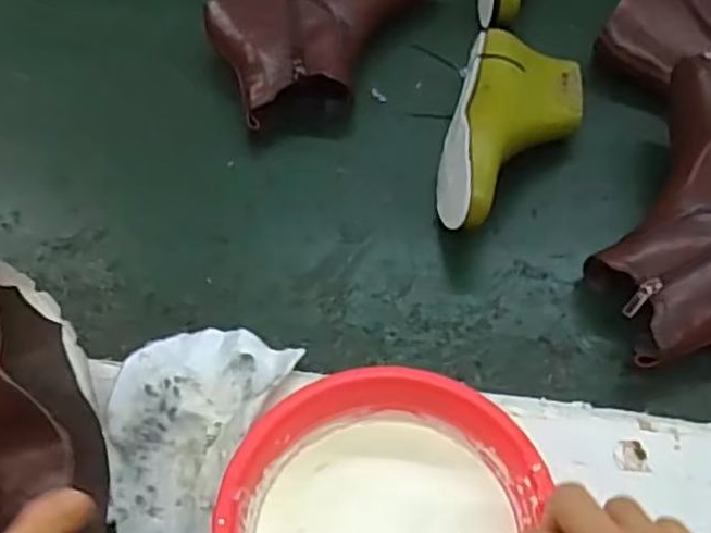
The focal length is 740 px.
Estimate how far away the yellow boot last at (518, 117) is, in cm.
65.0
